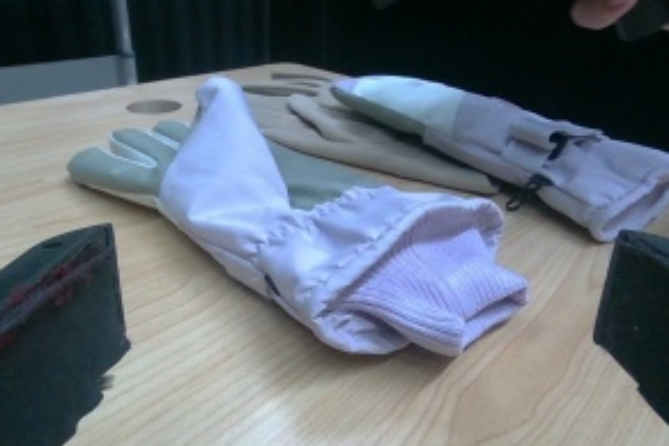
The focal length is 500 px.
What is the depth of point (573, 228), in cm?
28.8
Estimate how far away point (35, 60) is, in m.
1.503
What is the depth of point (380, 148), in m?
0.359
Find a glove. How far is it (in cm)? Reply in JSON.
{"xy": [605, 178], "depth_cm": 27.4}
